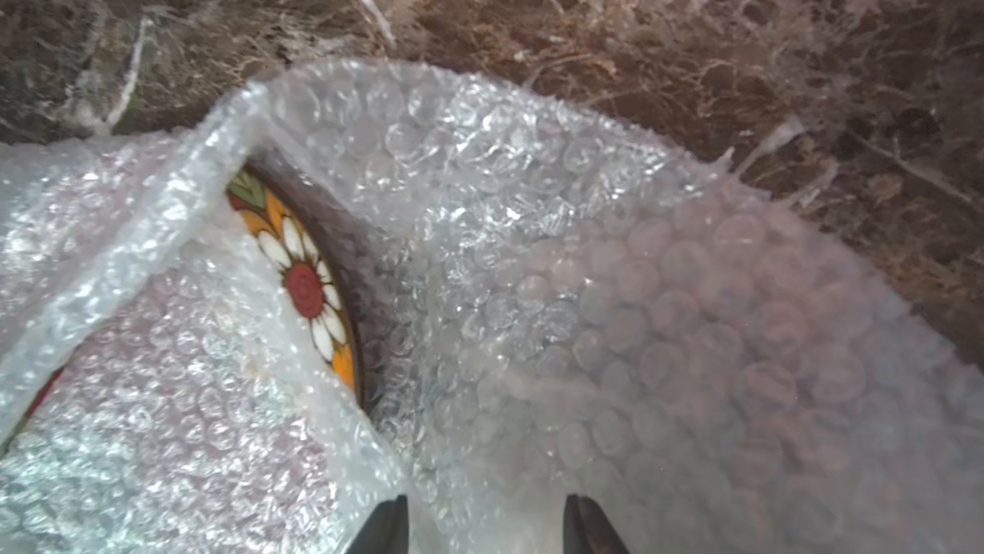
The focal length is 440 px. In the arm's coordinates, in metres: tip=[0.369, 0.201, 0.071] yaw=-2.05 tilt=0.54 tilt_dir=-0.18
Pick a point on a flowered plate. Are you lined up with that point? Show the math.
Flowered plate: pixel (304, 272)
Going straight down, the gripper lands at: (510, 442)
Error right in the picture ≈ -0.065 m
Error up in the picture ≈ 0.053 m
Picture right, in the arm's axes = (cos(yaw), sin(yaw)) = (cos(-2.05), sin(-2.05)) = (-0.461, -0.887)
Picture up, in the arm's axes = (-sin(yaw), cos(yaw)) = (0.887, -0.461)
Move = error right · picture right + error up · picture up = -0.065 · (-0.461, -0.887) + 0.053 · (0.887, -0.461) = (0.077, 0.033) m
New position = tip + move = (0.369, 0.201) + (0.077, 0.033) = (0.446, 0.234) m
Length of the move = √(0.077² + 0.033²) = 0.084 m
Lined up (within 0.02 m)? 0.084 ≥ 0.02, so no
